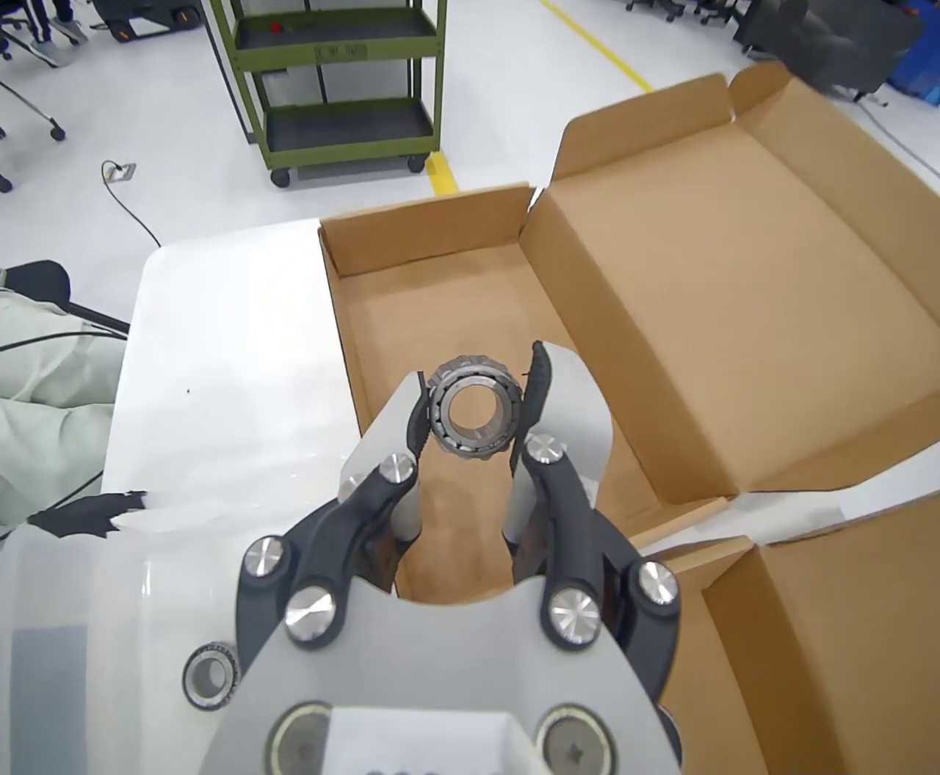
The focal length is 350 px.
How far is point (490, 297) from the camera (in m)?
0.350
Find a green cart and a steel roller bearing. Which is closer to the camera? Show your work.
Green cart: pixel (321, 133), depth ≈ 124.7 cm
Steel roller bearing: pixel (481, 442), depth ≈ 12.0 cm
Compare the depths: 12.0 < 124.7
Closer to the camera: steel roller bearing
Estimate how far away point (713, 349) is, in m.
0.242
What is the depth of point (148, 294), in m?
0.350
